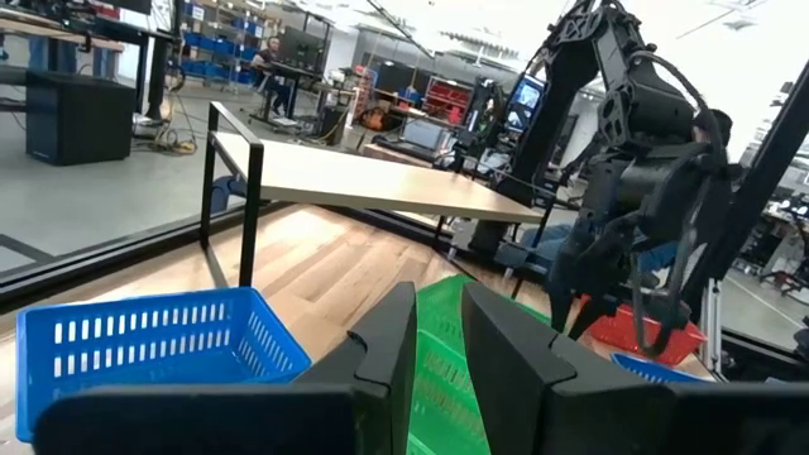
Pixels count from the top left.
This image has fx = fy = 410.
Q: how far to strafe and how far to raise or lower to aim at the green basket at 448,431
A: Right: 0.9 inches, then down: 8.5 inches
Q: For alignment with the blue basket at 206,336, is a rightward move of the end effector required? True or false?
A: False
Q: Range to the green basket at 448,431?
A: Approximately 13.3 inches
Q: How far past the fingertips, in the pointing direction, is the blue basket at 206,336?
A: Approximately 7.5 inches
Q: In camera terms, does the TCP go up or down to point at the blue basket at 206,336?
A: Down
